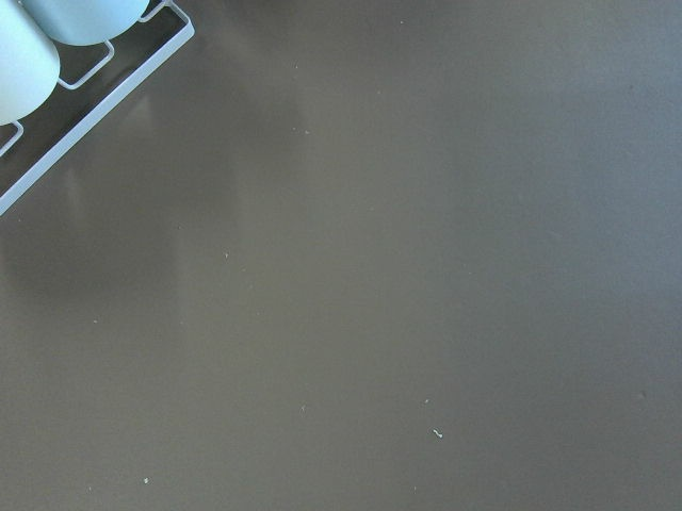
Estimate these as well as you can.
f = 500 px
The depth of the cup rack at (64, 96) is 14.2 inches.
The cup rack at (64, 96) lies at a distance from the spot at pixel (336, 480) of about 13.4 inches.
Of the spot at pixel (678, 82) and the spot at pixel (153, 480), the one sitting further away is the spot at pixel (678, 82).
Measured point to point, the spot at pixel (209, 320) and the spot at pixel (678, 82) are 16.3 inches apart.
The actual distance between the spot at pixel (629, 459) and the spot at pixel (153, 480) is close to 13.4 inches.
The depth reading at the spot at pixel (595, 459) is 14.2 inches.
